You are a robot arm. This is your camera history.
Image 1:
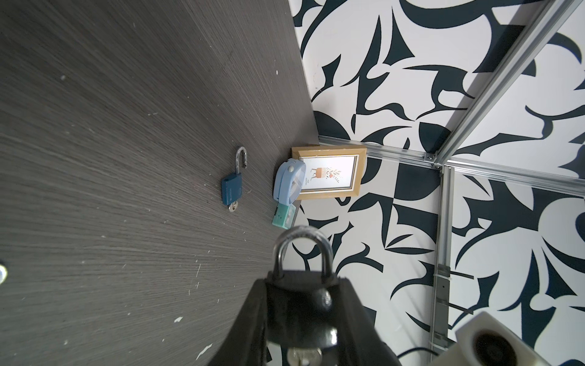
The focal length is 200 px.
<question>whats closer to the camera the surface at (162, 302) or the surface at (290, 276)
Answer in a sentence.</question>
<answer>The closer one is the surface at (290, 276).</answer>
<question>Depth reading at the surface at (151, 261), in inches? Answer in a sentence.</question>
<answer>It's 8.4 inches away.</answer>
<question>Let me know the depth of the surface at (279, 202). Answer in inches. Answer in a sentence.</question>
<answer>It's 18.5 inches away.</answer>
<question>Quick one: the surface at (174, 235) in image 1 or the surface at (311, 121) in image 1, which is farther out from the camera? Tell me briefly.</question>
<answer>The surface at (311, 121) in image 1, by depth.</answer>
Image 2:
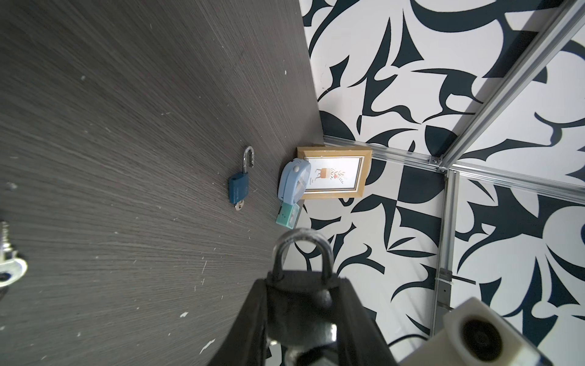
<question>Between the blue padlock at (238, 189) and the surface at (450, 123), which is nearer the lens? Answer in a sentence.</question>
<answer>That's the blue padlock at (238, 189).</answer>
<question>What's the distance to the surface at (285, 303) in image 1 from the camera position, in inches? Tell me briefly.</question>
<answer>Approximately 3.3 inches.</answer>
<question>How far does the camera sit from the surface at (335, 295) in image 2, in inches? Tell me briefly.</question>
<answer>3.4 inches.</answer>
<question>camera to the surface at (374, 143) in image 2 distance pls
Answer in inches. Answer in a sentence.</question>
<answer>The camera is 29.7 inches from the surface at (374, 143) in image 2.</answer>
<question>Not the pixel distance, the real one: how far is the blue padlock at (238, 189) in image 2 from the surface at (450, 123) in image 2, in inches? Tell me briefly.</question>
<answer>Roughly 23.2 inches.</answer>
